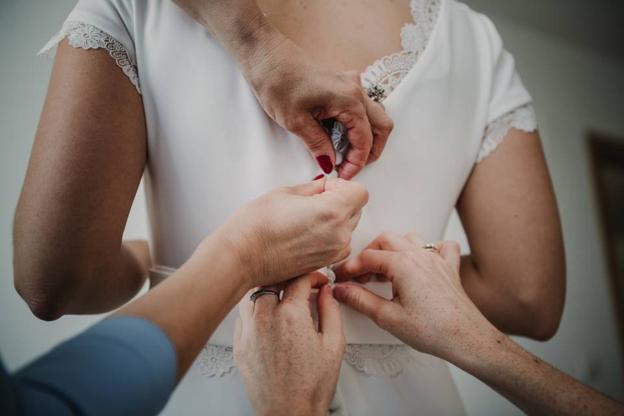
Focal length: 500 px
<question>farther from camera: the spot at (25, 49) than the spot at (331, 0)?</question>
<answer>Yes</answer>
<question>farther from camera: the cap sleeve at (504, 95) than the spot at (221, 348)?</question>
<answer>Yes</answer>
<question>What's the straight distance from the cap sleeve at (504, 95) over to the spot at (331, 0)? Round it. Reply in plain English.</question>
<answer>Looks like 21 cm.</answer>
<question>Give me the depth of the spot at (384, 190). Round it. Reply in plain English.</question>
<answer>About 48 cm.</answer>
